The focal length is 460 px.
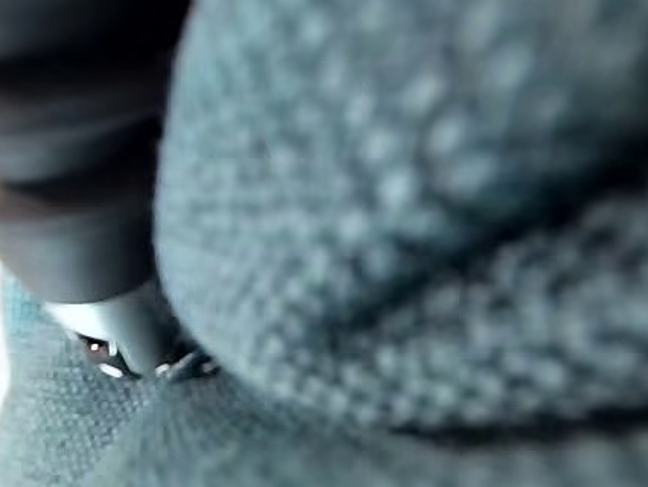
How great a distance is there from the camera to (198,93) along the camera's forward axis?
0.060m

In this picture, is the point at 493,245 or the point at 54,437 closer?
the point at 493,245

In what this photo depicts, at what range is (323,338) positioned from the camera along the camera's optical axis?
0.060m

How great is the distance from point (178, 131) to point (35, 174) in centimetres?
2.4

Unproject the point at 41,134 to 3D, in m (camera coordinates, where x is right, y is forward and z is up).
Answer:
(-0.041, 0.062, 0.016)

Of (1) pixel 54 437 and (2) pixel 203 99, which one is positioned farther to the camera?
(1) pixel 54 437

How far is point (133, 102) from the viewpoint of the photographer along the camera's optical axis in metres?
0.065

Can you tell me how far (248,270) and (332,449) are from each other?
0.086ft

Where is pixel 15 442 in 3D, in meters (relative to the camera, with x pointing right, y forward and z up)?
(-0.065, 0.088, -0.042)

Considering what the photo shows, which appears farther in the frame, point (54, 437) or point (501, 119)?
point (54, 437)

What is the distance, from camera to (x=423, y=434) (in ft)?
0.184

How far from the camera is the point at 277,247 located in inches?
2.38

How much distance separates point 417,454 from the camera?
5.4 cm

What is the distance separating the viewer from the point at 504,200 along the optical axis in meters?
0.048

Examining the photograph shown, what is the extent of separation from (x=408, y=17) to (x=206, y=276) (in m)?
0.044

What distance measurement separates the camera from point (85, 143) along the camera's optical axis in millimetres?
65

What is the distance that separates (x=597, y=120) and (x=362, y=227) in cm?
2.3

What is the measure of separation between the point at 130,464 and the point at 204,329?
26 mm

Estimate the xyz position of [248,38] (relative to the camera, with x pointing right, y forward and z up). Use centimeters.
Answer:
(-0.9, 5.3, 2.4)

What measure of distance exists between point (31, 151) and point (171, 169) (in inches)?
0.84

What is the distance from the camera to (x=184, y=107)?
0.204ft
